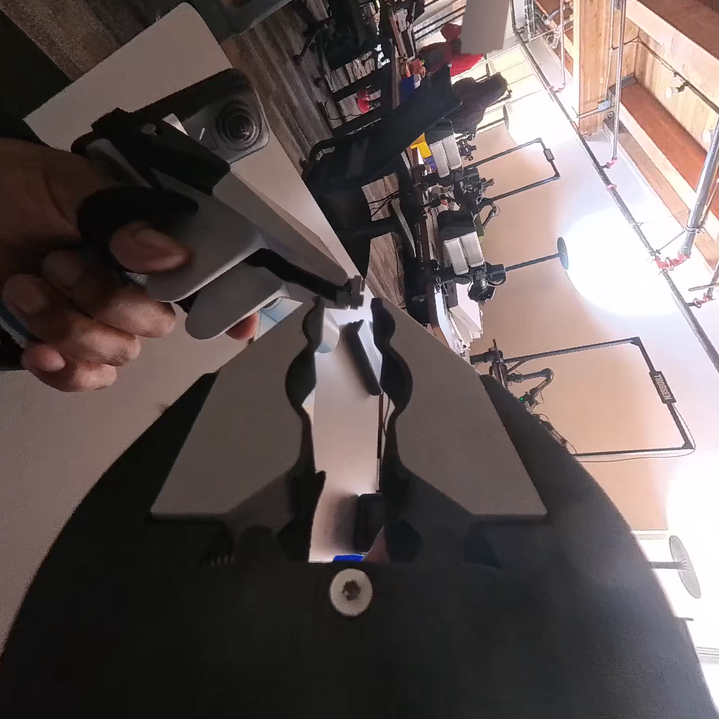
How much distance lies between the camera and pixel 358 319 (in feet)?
2.233

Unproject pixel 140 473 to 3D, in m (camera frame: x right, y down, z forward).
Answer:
(-0.041, 0.021, 0.070)

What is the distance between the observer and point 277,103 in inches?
92.77

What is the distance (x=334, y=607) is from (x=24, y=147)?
200 mm

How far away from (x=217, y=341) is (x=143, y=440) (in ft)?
0.930

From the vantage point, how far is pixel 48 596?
0.176 ft

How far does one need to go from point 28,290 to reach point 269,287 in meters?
0.096

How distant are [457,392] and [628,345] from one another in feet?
15.139

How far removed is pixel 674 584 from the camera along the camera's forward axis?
118.54 inches

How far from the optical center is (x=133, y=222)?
137 millimetres

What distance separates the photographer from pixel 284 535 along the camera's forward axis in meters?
0.372

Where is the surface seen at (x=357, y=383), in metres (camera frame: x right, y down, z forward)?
(-0.003, 0.036, 0.624)

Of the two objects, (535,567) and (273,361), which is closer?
(535,567)

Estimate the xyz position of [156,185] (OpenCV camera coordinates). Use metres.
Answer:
(-0.092, -0.079, 0.161)

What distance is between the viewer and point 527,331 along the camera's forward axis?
4.438 meters

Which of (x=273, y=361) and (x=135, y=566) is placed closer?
(x=135, y=566)

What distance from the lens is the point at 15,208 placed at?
0.465 ft

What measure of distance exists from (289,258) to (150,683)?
0.420 feet

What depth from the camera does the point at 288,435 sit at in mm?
79

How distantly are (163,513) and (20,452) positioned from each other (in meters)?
0.200
